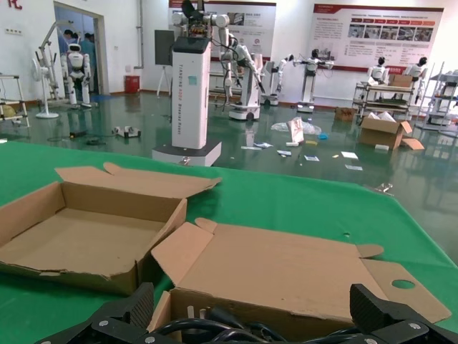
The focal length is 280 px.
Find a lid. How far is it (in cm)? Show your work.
Location: (301, 275)
Endpoints: (151, 252), (430, 294)
Size in pixels = sqrt((430 - 151)**2 + (294 - 252)**2) = 282 px
Physical size ~ 32.9 cm
Depth = focal length * physical size / size in pixels = 280 * 32.9 / 282 = 32.7 cm
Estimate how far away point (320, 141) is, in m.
4.411
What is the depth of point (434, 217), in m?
2.274
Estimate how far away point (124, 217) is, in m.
0.512
